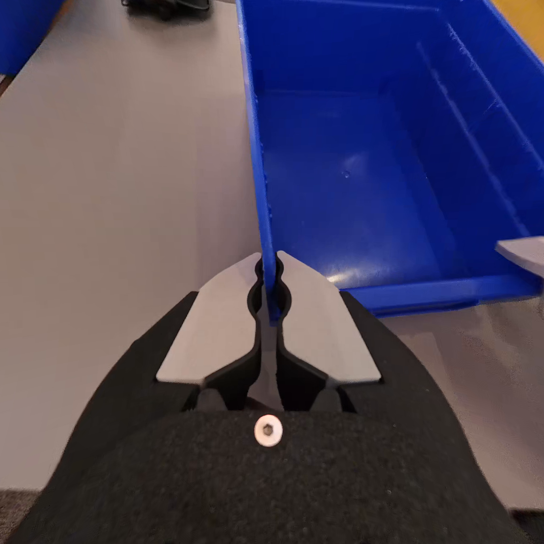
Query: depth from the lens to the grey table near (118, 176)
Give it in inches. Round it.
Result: 9in
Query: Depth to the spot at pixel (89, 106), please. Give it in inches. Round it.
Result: 10in
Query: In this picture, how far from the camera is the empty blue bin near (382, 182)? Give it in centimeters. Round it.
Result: 24cm
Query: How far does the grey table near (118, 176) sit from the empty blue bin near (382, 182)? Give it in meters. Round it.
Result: 0.26m
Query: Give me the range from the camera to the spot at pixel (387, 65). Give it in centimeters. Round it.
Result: 26cm
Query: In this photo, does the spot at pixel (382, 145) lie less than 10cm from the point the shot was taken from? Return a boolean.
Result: False
